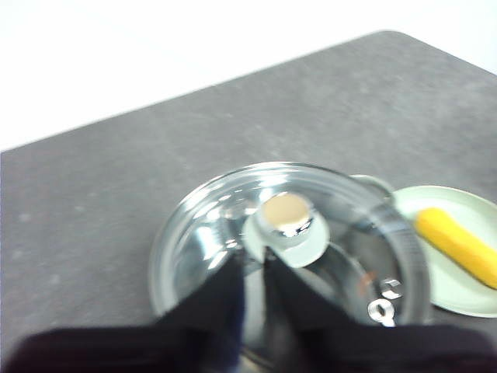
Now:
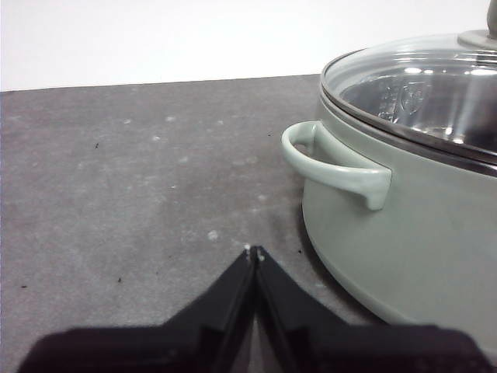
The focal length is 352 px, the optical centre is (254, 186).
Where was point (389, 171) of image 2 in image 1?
out of view
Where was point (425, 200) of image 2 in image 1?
out of view
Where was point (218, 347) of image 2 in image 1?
on the gripper
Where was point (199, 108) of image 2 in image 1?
[54, 192]
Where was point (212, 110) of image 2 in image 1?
[69, 192]
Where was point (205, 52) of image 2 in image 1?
[42, 112]
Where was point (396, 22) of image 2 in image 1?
[229, 39]
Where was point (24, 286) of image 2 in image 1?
out of view
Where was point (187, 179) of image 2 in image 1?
[64, 309]
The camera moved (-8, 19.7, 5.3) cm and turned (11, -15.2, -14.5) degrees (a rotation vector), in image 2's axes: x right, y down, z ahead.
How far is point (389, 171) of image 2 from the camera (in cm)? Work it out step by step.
In image 1: out of view, so can't triangulate
Estimated depth ≈ 15.7 cm
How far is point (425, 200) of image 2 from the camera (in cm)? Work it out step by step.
In image 1: out of view, so can't triangulate
Estimated depth ≈ 15.0 cm
